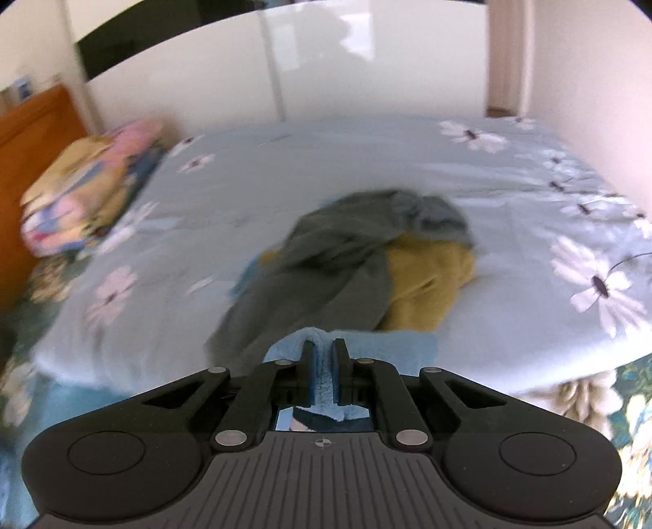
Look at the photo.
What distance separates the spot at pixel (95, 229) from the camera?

782mm

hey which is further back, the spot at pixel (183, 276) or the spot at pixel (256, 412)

The spot at pixel (183, 276)

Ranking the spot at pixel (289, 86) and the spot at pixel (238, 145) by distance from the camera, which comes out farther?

The spot at pixel (289, 86)

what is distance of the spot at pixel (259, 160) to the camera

799mm

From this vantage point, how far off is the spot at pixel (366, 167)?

695mm

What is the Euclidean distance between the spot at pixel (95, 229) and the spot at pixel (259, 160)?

577mm

